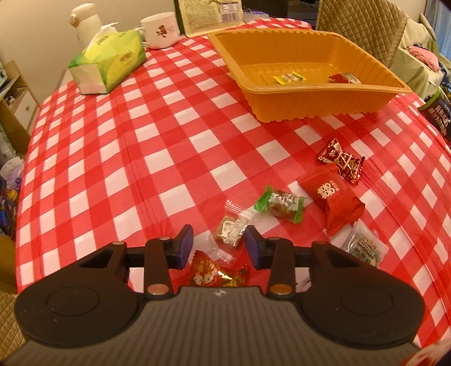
Suppose the red packet at 343,78 is to be moved into the white flask's column of the photo. Is the needed shift toward the right?
no
Going to the tissue pack after the red pouch, would the gripper head right or left?
left
If the white flask and the white mug swapped places, which way would the white mug have to move across the image, right or left?
left
Between the green-wrapped candy at 280,204 and the tissue pack, which has the larger pixel column number, counting from the image's left edge: the tissue pack or the green-wrapped candy at 280,204?
the green-wrapped candy
A crop window is centered on the red-and-white candy at 341,160. To re-center it on the red-gold candy at 217,274, which way should it slide, right or left?
left
If a banner gradually covered the image from the bottom up, which of the red packet at 343,78 or the red pouch would be hidden first?
the red pouch
